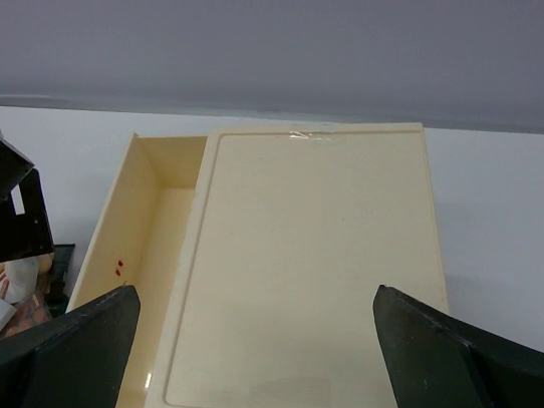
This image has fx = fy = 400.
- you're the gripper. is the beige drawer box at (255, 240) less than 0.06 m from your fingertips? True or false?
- false
